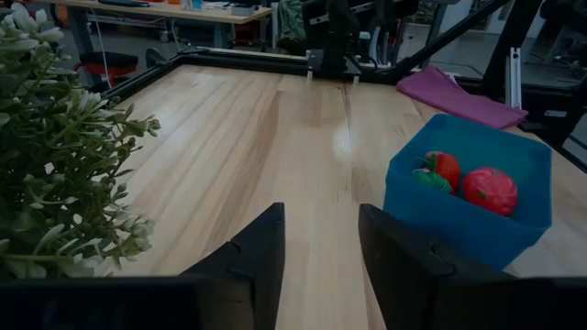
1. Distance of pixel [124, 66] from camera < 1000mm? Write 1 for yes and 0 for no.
0
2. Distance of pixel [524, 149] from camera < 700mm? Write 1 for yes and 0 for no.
1
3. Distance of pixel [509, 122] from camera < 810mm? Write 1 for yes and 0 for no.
1
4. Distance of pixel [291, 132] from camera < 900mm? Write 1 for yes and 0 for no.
1
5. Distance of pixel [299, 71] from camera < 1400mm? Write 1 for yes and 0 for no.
1
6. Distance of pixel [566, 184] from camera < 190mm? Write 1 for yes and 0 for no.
0
